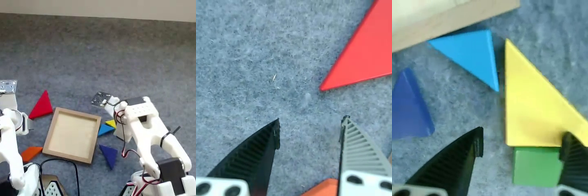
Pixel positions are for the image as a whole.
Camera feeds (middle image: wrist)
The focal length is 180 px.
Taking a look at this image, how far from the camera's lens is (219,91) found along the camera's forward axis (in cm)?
13.1

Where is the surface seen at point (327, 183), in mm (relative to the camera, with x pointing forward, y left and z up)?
(139, -25, -64)

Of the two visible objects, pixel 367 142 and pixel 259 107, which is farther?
pixel 259 107

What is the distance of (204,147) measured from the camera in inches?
5.62

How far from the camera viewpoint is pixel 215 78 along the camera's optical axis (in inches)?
5.07

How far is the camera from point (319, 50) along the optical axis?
0.121 meters

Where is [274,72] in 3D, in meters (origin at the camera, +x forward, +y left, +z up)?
(0.126, 0.013, 0.018)

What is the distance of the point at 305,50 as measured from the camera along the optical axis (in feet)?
0.399

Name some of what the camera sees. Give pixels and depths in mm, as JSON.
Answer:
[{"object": "red triangle", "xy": [380, 44], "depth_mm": 110}]

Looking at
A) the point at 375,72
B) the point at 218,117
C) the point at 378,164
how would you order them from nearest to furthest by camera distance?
the point at 378,164
the point at 375,72
the point at 218,117

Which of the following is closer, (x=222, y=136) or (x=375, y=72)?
(x=375, y=72)

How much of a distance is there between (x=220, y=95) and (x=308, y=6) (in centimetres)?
8.4

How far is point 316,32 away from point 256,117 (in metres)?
0.072

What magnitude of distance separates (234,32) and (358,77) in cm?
8.5

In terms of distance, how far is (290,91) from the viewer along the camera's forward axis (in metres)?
0.128

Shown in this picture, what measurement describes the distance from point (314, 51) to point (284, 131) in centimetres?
6.0

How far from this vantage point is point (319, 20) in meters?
0.117

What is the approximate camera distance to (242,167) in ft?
0.281
